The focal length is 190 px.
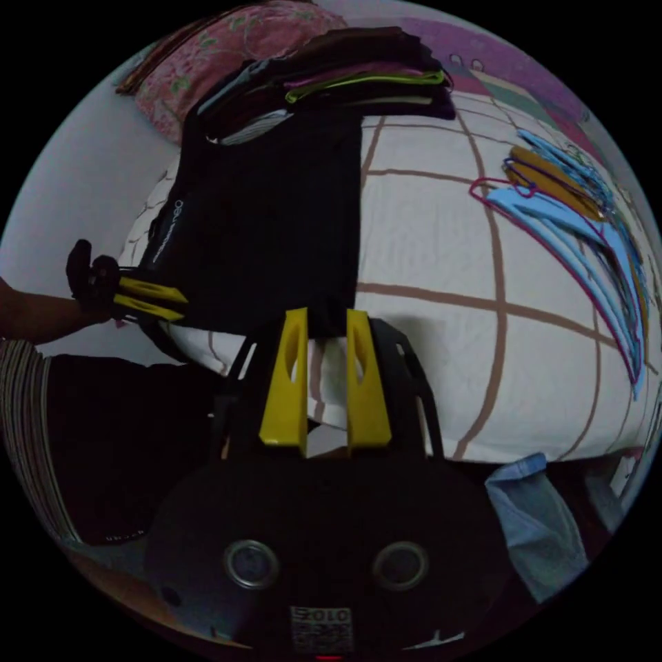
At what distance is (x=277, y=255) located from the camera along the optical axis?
0.28 m

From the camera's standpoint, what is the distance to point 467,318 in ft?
0.58

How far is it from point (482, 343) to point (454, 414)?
0.274 feet

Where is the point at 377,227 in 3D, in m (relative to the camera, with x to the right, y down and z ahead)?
(0.067, -0.147, 0.232)

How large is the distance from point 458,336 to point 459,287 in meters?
0.06

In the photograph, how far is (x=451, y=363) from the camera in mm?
179

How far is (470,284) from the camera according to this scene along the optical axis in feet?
0.60

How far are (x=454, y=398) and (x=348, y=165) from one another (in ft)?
1.25

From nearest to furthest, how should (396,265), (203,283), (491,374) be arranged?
(491,374) → (396,265) → (203,283)

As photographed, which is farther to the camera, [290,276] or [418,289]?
[290,276]

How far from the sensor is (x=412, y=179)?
0.23 meters

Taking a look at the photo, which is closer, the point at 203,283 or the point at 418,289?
the point at 418,289

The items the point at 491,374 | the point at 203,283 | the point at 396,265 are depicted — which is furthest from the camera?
the point at 203,283

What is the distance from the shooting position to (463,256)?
189 mm

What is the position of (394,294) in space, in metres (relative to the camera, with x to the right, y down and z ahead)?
(0.076, -0.048, 0.210)

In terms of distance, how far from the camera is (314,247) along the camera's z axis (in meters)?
0.27

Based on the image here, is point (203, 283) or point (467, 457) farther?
point (203, 283)

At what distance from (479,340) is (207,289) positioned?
1.332ft

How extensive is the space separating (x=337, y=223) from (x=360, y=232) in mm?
39

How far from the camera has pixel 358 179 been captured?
0.855 ft

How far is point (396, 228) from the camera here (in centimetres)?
22.3

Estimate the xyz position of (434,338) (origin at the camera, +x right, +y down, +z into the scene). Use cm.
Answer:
(11.3, 0.1, 18.8)

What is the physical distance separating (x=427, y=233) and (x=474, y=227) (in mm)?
70
